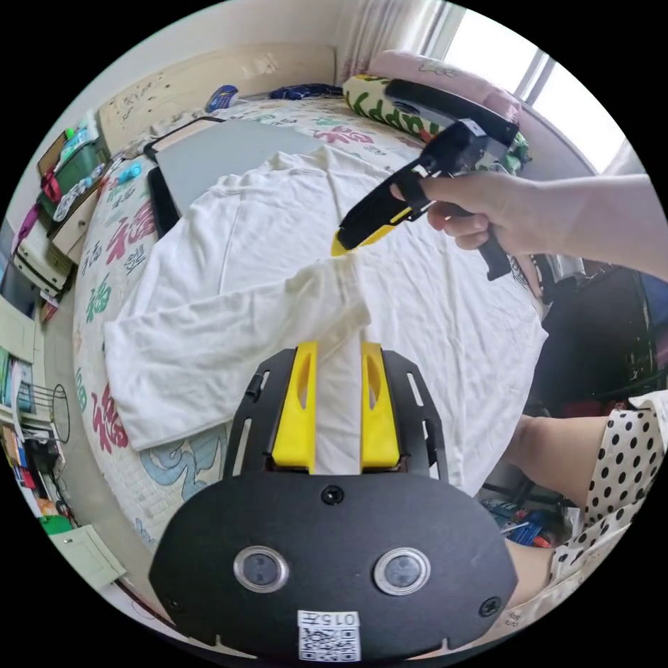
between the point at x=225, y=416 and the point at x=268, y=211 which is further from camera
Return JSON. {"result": "point at x=268, y=211"}
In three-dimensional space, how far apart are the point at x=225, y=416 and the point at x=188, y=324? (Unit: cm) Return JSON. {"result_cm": 12.9}
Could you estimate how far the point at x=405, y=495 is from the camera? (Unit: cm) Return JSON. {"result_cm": 4.3}
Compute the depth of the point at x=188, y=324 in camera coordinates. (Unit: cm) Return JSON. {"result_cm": 22.3}
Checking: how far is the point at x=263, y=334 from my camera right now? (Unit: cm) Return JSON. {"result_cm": 22.6}
